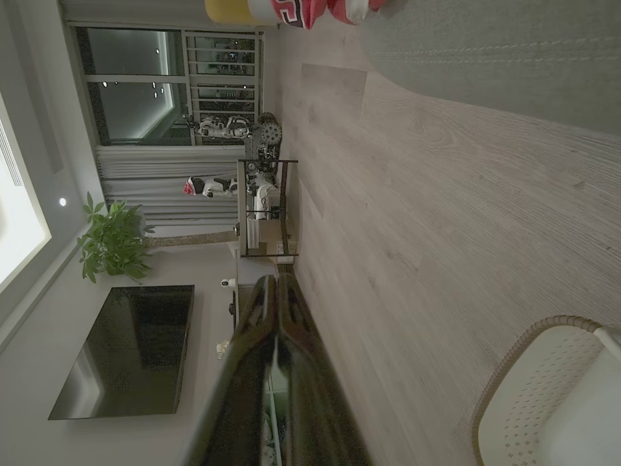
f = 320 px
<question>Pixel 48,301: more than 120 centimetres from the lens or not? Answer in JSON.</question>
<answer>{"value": true}</answer>
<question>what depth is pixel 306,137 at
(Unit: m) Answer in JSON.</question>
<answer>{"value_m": 2.208}</answer>
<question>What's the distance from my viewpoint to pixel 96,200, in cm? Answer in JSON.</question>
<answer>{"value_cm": 376.4}</answer>
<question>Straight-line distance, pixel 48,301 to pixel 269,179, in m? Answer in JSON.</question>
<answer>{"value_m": 2.550}</answer>
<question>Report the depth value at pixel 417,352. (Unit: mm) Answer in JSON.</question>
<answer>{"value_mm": 964}</answer>
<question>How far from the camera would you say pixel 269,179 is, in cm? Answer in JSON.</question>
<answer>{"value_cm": 371.9}</answer>
